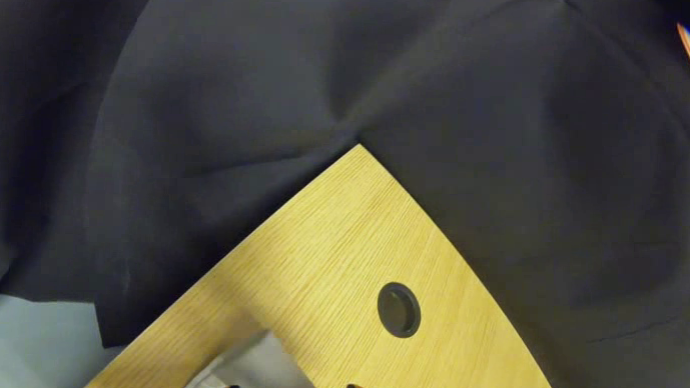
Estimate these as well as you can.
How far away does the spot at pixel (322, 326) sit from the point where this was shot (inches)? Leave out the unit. 7.6
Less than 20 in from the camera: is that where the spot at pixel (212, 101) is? Yes.
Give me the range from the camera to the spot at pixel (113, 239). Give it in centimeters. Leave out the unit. 32.9
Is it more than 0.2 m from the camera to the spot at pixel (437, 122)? Yes.
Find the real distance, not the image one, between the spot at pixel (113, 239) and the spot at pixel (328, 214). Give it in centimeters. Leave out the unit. 29.5
